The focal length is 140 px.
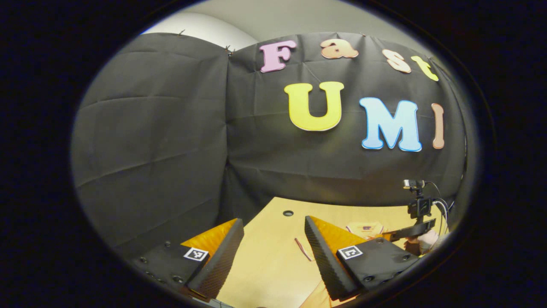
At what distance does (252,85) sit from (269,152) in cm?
66.2

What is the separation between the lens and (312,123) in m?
0.799

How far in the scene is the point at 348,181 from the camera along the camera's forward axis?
2.354 feet

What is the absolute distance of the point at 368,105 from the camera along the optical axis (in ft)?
2.062

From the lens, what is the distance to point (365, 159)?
66.0cm

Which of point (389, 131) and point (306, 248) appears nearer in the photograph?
point (306, 248)

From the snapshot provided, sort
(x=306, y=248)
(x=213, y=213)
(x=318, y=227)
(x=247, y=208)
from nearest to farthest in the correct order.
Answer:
(x=318, y=227), (x=306, y=248), (x=213, y=213), (x=247, y=208)

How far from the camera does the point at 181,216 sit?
672 mm

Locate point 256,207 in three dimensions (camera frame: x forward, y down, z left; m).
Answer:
(1.056, 0.474, 0.142)

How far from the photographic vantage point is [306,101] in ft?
2.678

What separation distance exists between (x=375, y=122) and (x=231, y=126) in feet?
3.466

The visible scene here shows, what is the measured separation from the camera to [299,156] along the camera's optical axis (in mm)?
842

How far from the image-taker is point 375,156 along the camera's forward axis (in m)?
0.627

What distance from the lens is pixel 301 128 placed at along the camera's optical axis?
828 millimetres

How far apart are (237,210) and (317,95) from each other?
1.254 metres

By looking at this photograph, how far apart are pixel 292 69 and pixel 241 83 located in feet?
1.556

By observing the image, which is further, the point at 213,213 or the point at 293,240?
the point at 213,213

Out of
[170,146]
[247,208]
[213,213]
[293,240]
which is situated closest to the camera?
[293,240]

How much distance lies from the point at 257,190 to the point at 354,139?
78.2 cm

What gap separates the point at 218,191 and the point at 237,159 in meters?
0.329

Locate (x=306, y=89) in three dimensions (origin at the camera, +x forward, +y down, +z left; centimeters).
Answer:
(81.5, -52.6, -22.8)

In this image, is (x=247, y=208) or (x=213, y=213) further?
(x=247, y=208)

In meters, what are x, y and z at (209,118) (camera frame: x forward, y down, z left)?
(0.956, -0.344, 0.502)
